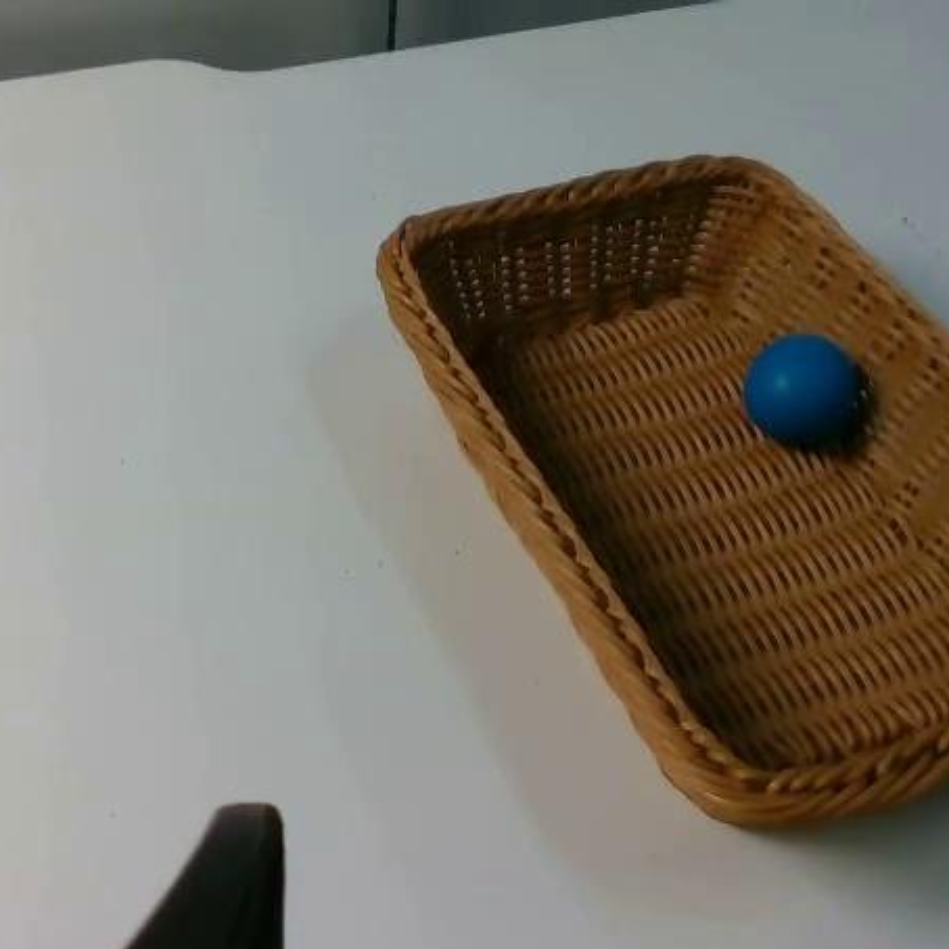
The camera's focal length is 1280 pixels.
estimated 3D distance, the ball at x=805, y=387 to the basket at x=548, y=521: 14.1 centimeters
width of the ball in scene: 4.9 centimeters
